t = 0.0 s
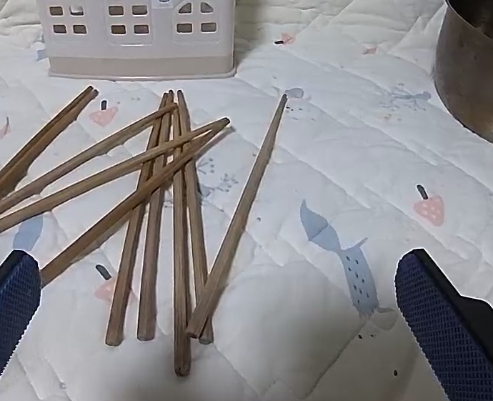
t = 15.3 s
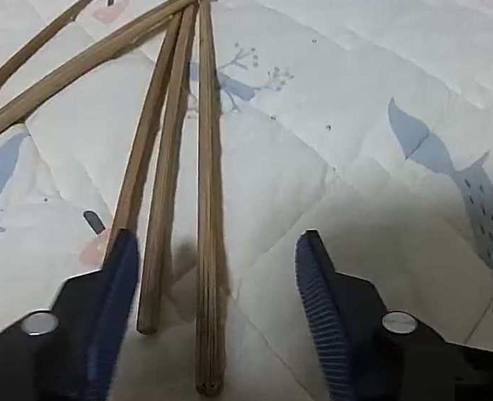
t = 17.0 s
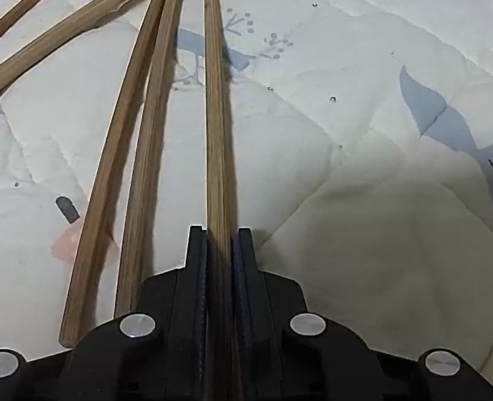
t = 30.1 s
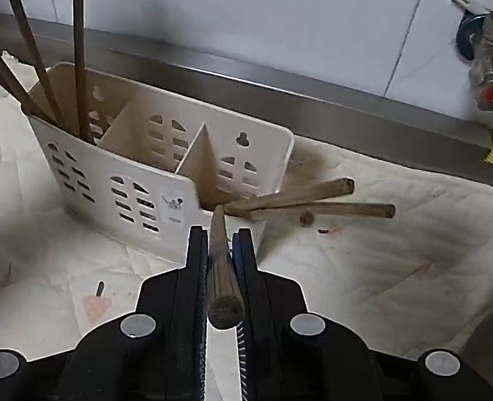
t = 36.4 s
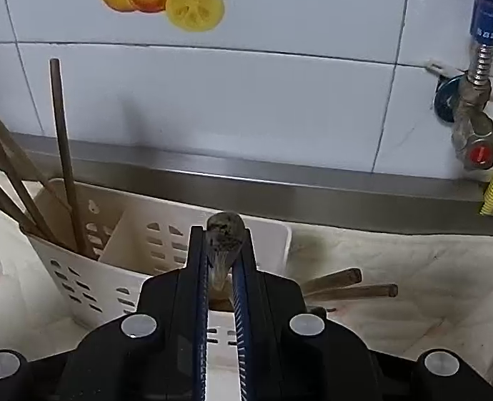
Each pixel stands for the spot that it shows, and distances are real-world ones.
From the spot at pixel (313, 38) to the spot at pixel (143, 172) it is 19.8 cm.
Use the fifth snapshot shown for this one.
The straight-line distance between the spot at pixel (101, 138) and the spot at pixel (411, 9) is 30.5 cm.
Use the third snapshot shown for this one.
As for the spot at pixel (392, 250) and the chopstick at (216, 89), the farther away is the chopstick at (216, 89).
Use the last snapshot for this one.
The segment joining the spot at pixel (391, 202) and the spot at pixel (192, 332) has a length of 32.8 cm.
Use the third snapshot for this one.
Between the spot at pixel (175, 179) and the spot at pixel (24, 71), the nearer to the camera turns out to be the spot at pixel (175, 179).
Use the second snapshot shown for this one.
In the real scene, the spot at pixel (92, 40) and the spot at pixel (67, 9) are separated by 6.0 cm, point to point.
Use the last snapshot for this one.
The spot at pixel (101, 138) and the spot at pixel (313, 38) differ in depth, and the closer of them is the spot at pixel (313, 38).
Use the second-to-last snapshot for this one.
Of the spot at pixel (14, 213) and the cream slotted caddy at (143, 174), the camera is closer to the cream slotted caddy at (143, 174).
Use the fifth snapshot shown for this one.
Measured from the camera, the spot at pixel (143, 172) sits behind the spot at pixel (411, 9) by 12.5 cm.
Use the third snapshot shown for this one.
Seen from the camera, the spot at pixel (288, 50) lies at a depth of 17.7 cm.
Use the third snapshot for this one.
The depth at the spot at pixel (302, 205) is 13.7 cm.
